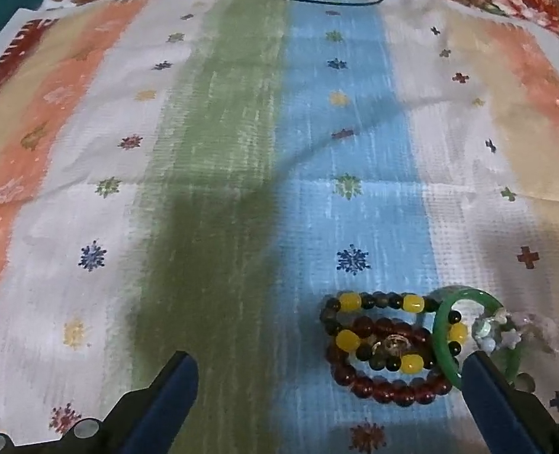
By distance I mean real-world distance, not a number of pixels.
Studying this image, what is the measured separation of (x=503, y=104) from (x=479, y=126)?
0.07 m

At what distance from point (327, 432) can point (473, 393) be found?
0.385 ft

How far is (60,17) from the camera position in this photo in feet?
1.56

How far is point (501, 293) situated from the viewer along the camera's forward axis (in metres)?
0.22

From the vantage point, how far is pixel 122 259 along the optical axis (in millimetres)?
239

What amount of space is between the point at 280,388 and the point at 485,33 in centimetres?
55.5

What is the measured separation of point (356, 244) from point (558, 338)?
170 millimetres

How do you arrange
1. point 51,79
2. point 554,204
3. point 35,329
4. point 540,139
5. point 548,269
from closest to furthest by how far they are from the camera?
point 35,329
point 548,269
point 554,204
point 540,139
point 51,79

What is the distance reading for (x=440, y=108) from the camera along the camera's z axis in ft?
1.04

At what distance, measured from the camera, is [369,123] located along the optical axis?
0.31 m

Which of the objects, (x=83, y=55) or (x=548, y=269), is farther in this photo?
(x=83, y=55)

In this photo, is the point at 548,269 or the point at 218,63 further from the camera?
the point at 218,63

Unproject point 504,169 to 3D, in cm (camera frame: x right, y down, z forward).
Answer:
(19.9, -5.6, 28.0)

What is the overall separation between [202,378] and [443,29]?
50.4cm

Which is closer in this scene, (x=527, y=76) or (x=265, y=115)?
(x=265, y=115)

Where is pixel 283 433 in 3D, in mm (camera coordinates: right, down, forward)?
(-1, 114, 180)

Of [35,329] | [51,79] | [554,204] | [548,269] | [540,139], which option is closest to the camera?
[35,329]

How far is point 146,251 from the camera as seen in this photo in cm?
24.3

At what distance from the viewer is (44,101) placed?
34.5cm

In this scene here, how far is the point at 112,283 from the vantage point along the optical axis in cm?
22.9

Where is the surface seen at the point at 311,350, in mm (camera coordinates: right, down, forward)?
(18, 73, 208)

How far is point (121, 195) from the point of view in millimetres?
267

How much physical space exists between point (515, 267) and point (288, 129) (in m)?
0.22
